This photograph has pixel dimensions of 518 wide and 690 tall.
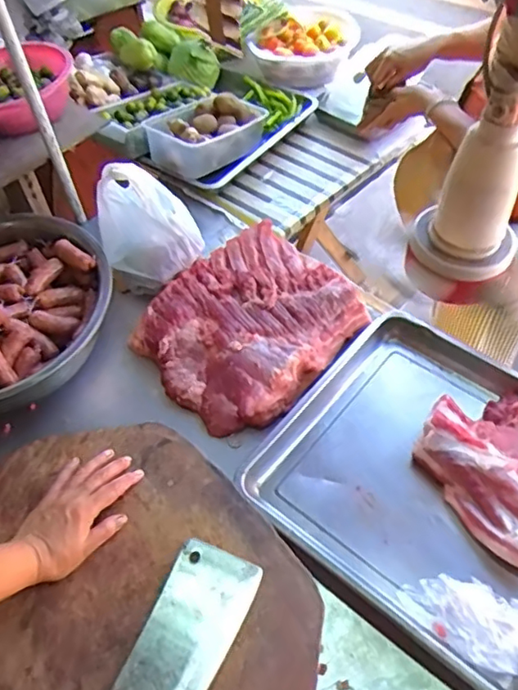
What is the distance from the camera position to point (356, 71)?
4.183 ft

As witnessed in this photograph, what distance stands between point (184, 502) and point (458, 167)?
18.91 inches

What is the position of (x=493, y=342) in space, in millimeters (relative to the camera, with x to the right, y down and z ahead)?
(489, -4, 1217)

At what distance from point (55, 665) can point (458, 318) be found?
95.3 cm

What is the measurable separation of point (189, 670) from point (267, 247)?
2.135 ft

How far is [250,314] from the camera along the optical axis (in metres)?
0.901

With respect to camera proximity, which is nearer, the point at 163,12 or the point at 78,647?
the point at 78,647

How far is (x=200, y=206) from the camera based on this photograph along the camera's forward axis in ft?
3.943

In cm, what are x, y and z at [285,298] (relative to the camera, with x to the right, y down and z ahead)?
(4.1, -7.2, 91.5)

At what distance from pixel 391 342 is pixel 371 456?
193 millimetres

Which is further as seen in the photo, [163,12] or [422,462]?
[163,12]

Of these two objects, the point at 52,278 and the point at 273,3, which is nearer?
the point at 52,278

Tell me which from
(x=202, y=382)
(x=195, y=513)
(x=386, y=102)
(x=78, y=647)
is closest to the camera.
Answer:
(x=78, y=647)

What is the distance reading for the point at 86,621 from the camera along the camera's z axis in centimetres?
62.1

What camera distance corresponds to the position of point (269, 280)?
3.126 ft

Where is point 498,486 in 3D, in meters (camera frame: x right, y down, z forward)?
(0.297, 0.175, 0.726)

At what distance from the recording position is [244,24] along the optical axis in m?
1.360

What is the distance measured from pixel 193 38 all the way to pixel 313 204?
52.4 cm

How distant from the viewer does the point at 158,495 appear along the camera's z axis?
702 mm

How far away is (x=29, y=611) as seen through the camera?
2.065 ft

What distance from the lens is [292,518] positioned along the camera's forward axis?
753 millimetres

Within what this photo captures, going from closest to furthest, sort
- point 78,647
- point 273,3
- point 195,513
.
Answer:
point 78,647 → point 195,513 → point 273,3

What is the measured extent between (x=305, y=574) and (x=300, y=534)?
0.086 m
